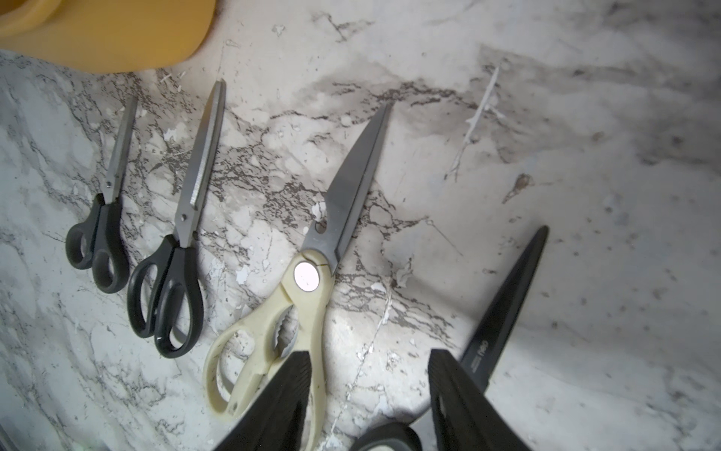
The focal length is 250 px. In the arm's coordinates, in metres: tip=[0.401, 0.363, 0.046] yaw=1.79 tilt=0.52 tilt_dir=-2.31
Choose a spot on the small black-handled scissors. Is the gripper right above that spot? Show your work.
Small black-handled scissors: pixel (174, 259)
Spot straight below the gripper: (382, 331)
Offset right in the image ≈ -0.131 m
Offset up in the image ≈ 0.027 m
Image right, in the arm's axes = (cos(yaw), sin(yaw)) = (cos(1.79), sin(1.79)) = (-0.217, 0.976)
Image up, in the arm's axes = (-sin(yaw), cos(yaw)) = (-0.976, -0.217)
Move = offset right × image right + offset up × image up = -0.131 × (-0.217, 0.976) + 0.027 × (-0.976, -0.217) = (0.002, -0.134) m
New position = tip + move = (0.401, 0.363) + (0.002, -0.134) = (0.403, 0.229) m
Distance to move = √(0.002² + (-0.134)²) = 0.134 m
Lined up (within 0.02 m)? 0.134 ≥ 0.02, so no
